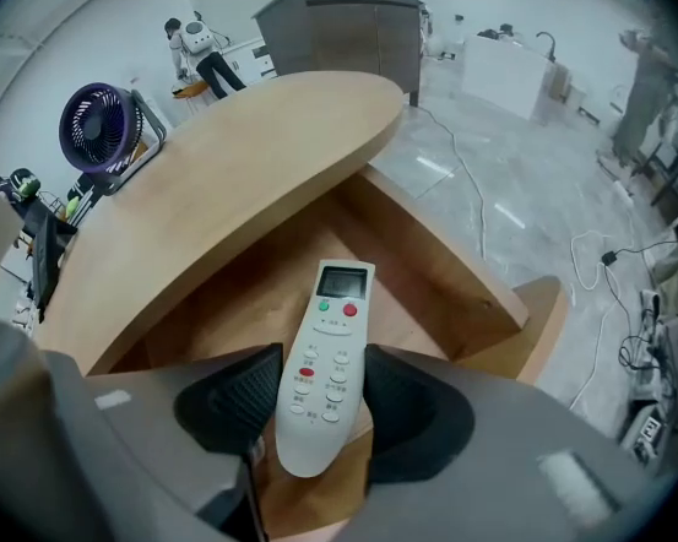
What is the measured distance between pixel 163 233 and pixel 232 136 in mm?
122

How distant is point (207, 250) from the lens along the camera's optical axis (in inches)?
3.22

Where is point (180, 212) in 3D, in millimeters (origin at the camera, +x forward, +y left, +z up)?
(101, 112, 40)

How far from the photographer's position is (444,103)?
1.002 meters

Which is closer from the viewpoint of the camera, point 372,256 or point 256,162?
point 256,162

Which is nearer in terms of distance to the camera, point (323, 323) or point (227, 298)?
point (323, 323)

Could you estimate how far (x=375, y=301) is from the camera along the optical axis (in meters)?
0.175

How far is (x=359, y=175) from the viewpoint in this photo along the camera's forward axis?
0.482 feet

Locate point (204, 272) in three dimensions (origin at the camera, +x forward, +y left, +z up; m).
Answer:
(0.090, 0.076, -0.002)

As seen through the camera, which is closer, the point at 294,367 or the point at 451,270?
the point at 294,367

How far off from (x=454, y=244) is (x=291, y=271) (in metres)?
0.150

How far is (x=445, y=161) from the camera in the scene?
0.715 m

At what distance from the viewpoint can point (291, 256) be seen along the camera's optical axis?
0.639 ft

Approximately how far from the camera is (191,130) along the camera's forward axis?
0.662 feet

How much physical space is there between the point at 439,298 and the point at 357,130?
156mm

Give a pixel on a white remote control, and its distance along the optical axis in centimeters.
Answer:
(326, 362), 9.4 centimeters

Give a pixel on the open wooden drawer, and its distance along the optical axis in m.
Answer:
(428, 253), 0.138 m

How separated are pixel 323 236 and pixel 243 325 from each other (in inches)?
4.99

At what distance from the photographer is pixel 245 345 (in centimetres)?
16.7
